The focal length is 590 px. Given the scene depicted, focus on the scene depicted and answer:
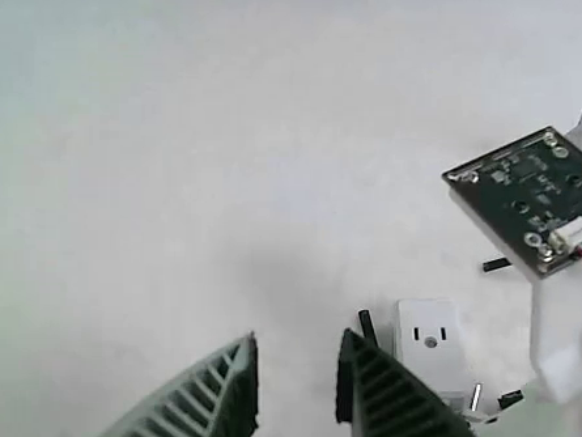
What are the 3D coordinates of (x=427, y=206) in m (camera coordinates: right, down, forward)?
(0.066, -0.006, 0.289)

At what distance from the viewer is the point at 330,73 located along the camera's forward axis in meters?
0.34

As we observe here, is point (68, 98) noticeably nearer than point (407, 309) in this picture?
No

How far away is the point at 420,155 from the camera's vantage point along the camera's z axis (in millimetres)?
304

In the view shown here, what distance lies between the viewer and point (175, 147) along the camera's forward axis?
1.050 ft

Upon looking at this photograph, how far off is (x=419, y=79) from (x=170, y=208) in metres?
0.15

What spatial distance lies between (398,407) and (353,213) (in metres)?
0.18

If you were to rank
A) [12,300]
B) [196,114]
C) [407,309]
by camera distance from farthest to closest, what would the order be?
1. [196,114]
2. [12,300]
3. [407,309]

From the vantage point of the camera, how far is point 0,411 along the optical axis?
0.25 meters

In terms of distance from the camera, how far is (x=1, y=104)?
35.2cm

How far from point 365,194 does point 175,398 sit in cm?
20.1

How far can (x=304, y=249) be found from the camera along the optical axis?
0.28 m

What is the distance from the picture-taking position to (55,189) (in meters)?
0.31

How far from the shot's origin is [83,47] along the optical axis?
0.37m

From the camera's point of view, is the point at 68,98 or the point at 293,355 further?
the point at 68,98

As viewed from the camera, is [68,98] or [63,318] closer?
[63,318]

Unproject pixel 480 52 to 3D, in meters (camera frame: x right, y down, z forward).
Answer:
(0.104, -0.091, 0.333)

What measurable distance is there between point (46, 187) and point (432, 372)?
0.713 ft

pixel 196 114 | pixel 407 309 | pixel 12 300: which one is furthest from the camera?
pixel 196 114

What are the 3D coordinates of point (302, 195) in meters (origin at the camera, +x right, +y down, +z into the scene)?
(0.006, -0.011, 0.298)

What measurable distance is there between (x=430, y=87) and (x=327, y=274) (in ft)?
0.40

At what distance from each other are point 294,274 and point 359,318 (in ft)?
0.12

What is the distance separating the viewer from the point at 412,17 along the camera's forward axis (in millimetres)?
351
